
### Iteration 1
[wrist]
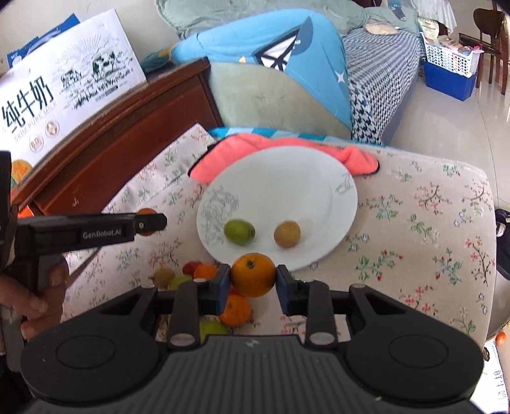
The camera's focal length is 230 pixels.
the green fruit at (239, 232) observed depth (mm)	258
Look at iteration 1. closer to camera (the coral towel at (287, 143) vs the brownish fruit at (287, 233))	brownish fruit

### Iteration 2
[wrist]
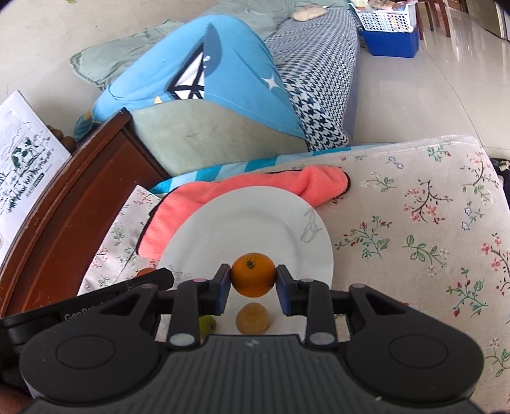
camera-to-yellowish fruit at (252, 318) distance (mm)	175
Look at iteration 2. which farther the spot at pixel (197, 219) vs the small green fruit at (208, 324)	spot at pixel (197, 219)
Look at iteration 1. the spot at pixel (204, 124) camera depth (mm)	526
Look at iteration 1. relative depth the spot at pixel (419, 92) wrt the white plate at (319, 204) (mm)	836
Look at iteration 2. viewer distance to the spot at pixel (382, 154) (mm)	253
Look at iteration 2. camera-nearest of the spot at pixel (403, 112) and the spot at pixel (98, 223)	spot at pixel (98, 223)
